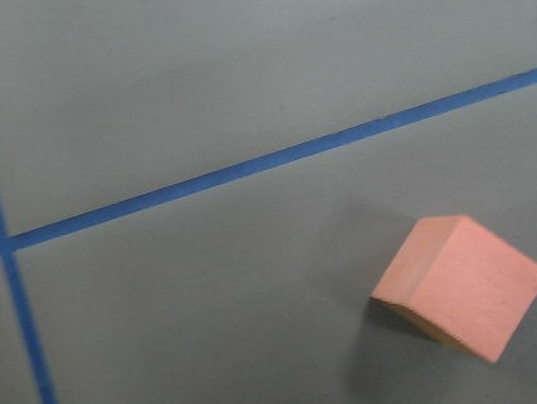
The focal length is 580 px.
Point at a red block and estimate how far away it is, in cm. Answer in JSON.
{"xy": [457, 282], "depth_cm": 31.7}
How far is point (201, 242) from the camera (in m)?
0.373
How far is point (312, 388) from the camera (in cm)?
36.7
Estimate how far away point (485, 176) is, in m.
0.384
